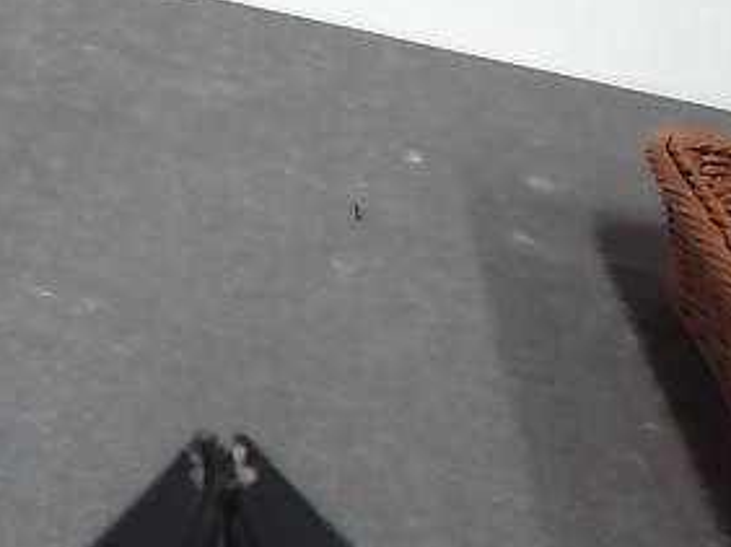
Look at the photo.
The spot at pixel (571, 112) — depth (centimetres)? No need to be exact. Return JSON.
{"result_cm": 71}

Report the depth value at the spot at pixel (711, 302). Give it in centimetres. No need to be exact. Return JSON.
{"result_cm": 43}

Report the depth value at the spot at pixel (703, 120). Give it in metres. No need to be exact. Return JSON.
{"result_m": 0.76}

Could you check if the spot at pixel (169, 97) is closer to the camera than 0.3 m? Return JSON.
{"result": false}

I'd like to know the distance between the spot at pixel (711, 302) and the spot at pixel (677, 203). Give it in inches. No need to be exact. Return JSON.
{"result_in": 2}

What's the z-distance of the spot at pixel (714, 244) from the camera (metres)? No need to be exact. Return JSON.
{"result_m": 0.43}

